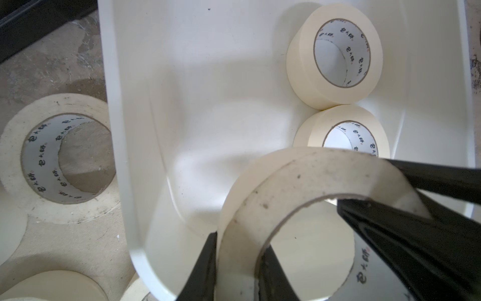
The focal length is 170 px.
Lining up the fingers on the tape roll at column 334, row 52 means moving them 5.5 inches right and 3.6 inches up.
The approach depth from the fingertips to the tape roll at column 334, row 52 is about 8.4 inches.
